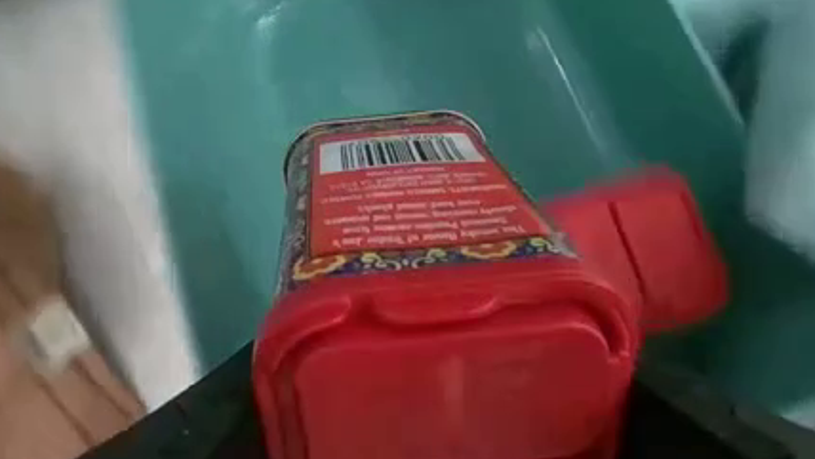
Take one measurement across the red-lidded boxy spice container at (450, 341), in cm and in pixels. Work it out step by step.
True span ≈ 4.3 cm
Opposite edges: (258, 347), (635, 347)
Span in pixels = 635 - 258 = 377 px
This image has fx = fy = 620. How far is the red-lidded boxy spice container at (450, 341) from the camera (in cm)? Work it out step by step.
Depth = focal length · true span / span in pixels = 620 · 4.3 / 377 = 7.1 cm
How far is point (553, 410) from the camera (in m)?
0.073
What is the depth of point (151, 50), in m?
0.206
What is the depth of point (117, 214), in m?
0.315
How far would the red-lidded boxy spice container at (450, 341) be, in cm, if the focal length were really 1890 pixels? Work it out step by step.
Depth = focal length · true span / span in pixels = 1890 · 4.3 / 377 = 21.6 cm
